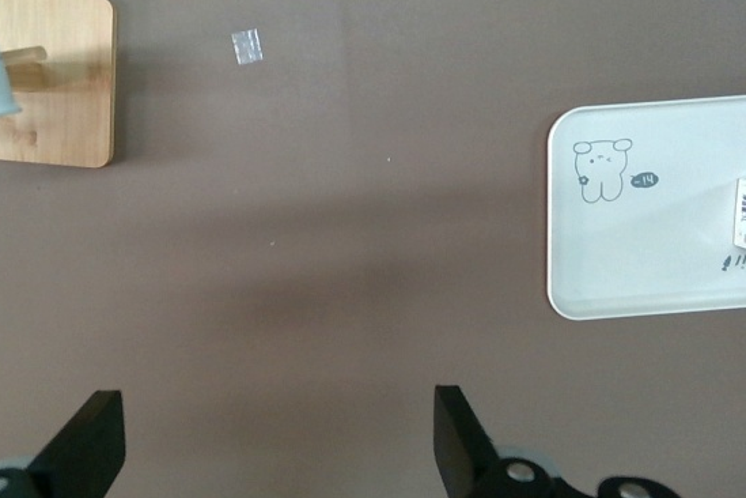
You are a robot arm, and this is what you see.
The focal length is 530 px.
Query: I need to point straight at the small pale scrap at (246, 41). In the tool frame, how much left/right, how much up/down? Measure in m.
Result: The gripper should go 0.056m to the left and 0.183m up.
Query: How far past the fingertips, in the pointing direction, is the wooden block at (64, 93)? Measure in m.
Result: Around 0.344m to go.
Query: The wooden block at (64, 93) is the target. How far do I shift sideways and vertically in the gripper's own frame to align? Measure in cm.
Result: The alignment correction needed for the wooden block at (64, 93) in the gripper frame is 22.8cm to the left and 13.4cm up.
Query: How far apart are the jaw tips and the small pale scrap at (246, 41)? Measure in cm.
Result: Approximately 40.3cm.
